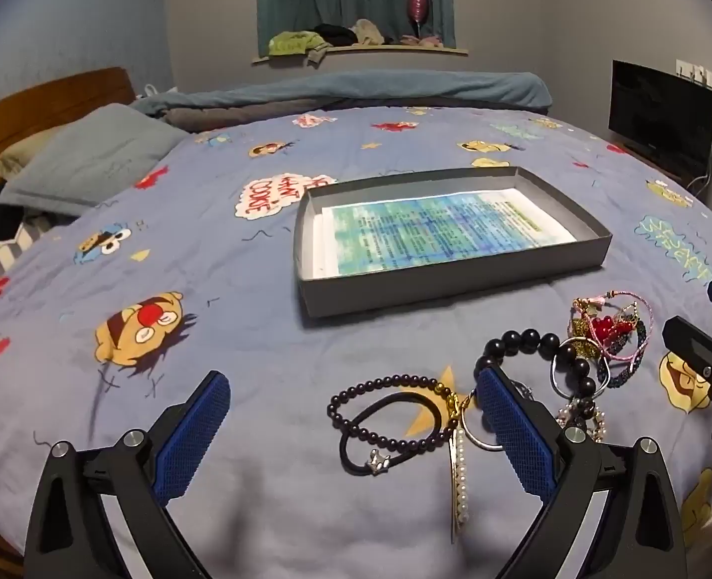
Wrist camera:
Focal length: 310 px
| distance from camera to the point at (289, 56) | 1720 millimetres |
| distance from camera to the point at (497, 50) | 1682 millimetres |
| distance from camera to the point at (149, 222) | 398 millimetres |
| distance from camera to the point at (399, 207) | 364 millimetres |
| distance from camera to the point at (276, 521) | 123 millimetres |
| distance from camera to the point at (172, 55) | 1515 millimetres |
